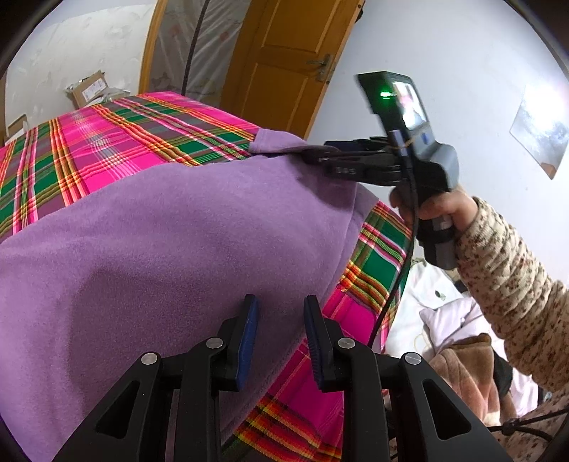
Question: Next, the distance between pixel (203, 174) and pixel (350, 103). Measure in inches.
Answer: 53.0 inches

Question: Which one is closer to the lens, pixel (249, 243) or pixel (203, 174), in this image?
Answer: pixel (249, 243)

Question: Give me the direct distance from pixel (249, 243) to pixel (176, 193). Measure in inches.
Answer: 2.6 inches

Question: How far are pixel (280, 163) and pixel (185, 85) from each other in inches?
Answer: 70.9 inches

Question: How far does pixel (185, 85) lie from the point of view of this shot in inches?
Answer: 51.8 inches

